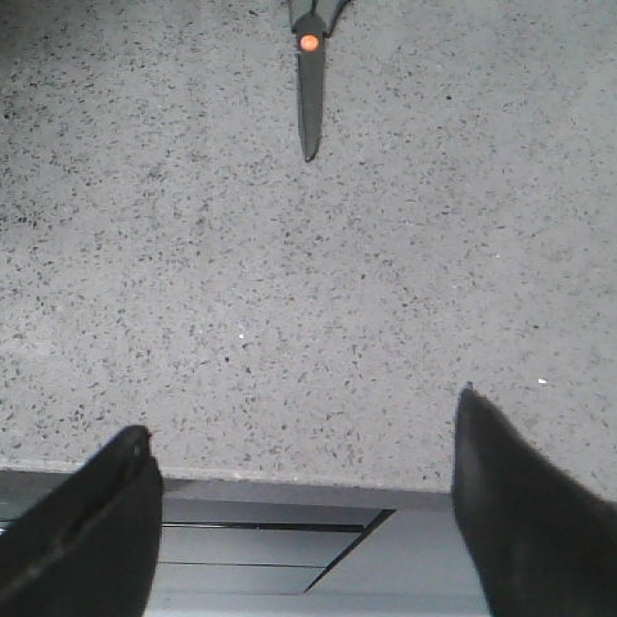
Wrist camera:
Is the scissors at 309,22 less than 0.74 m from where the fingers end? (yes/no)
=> yes
